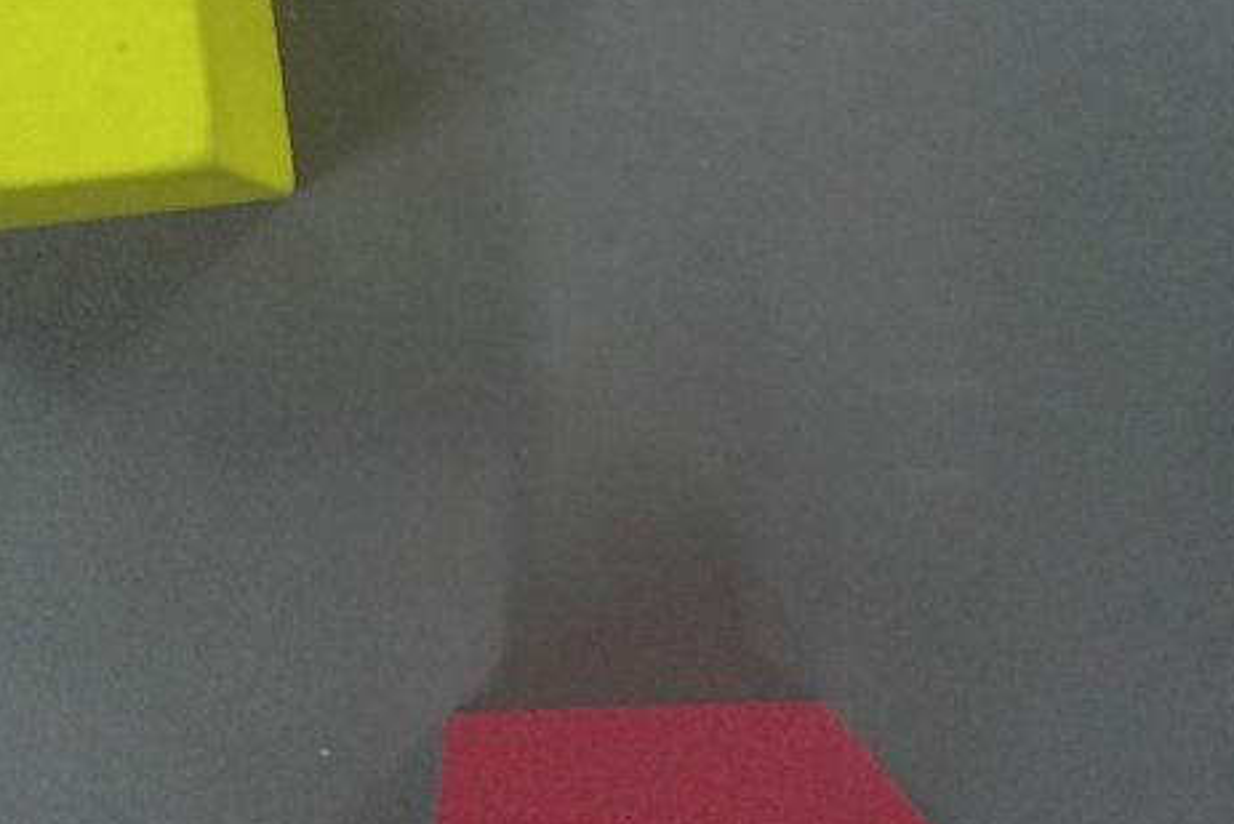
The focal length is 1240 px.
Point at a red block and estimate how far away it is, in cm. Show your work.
Location: (758, 788)
Edge pixels: (441, 792), (899, 792)
Size in pixels = 899 − 441 = 458 px
Real size ≈ 5.1 cm
Distance = focal length × real size / size in pixels = 1240 × 5.1 / 458 = 13.8 cm
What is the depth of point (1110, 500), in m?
0.169
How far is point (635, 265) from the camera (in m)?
0.166
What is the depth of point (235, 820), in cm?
16.1
